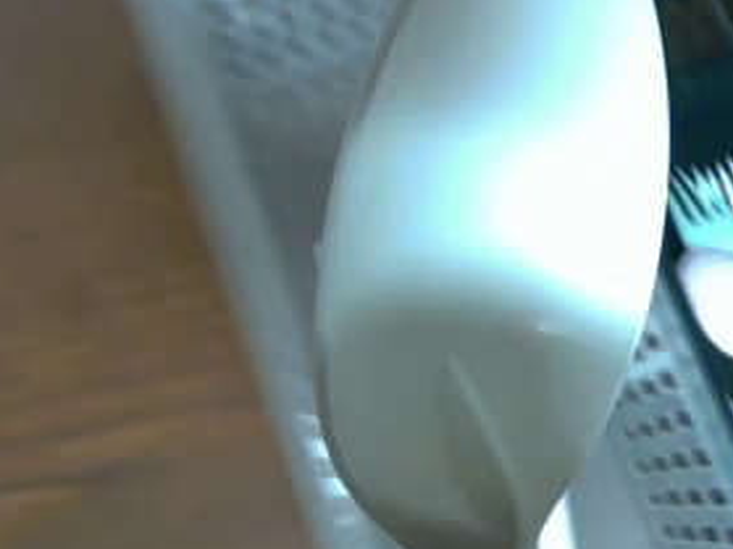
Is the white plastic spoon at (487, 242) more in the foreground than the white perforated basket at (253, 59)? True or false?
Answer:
true
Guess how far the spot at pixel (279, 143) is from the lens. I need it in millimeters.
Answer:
about 375 mm
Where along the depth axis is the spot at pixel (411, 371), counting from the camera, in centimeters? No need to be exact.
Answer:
about 8 cm
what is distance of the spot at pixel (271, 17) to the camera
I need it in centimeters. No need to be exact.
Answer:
about 34 cm
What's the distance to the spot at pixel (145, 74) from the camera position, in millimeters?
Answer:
about 386 mm
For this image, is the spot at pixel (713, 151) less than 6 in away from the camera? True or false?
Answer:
false
